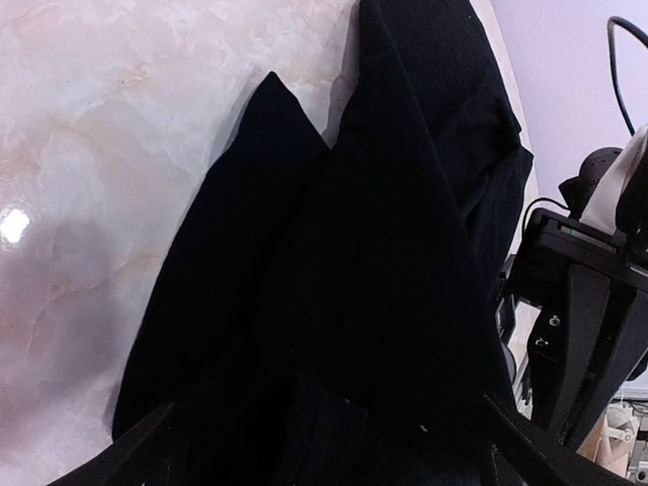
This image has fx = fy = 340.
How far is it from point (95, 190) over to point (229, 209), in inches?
2.1 inches

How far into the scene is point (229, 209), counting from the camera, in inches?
5.5 inches

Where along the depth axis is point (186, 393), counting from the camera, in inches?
4.8 inches

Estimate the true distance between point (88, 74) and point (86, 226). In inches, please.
2.3 inches

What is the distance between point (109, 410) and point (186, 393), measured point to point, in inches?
1.3 inches

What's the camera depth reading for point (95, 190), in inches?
4.3 inches

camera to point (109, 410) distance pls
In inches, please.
4.2 inches

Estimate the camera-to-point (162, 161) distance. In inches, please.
5.0 inches

